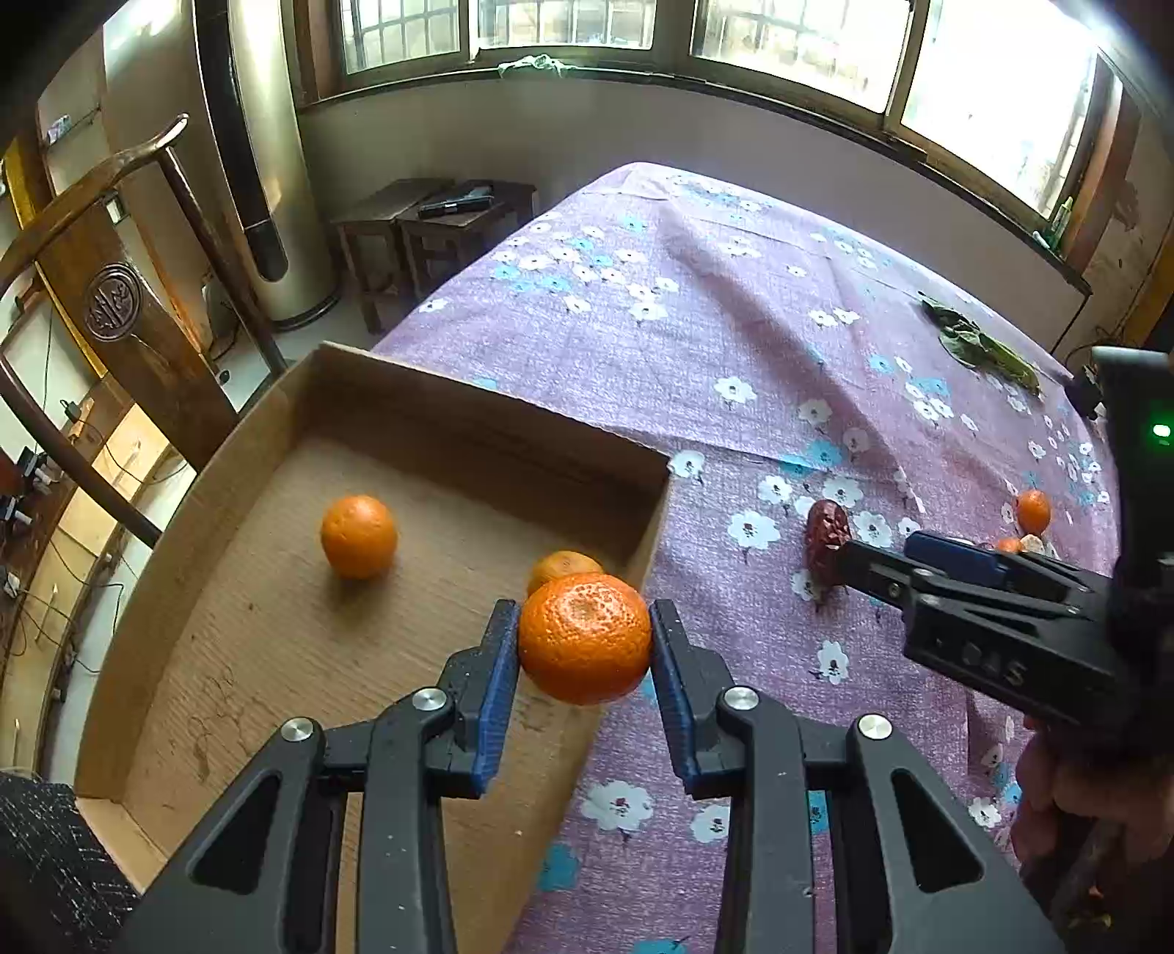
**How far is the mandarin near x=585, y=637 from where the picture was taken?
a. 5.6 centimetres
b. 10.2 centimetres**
b

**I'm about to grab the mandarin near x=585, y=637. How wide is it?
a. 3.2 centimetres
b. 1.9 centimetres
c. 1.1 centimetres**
a

